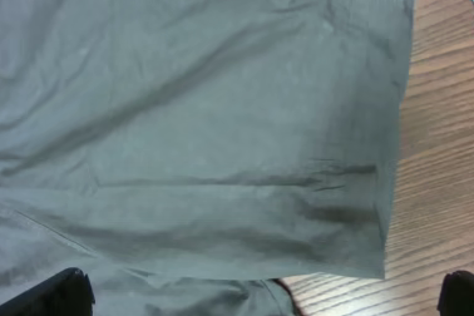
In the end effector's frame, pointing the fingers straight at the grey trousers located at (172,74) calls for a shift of 9.0 centimeters left and 3.1 centimeters down.
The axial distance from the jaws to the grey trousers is 30.6 centimeters.
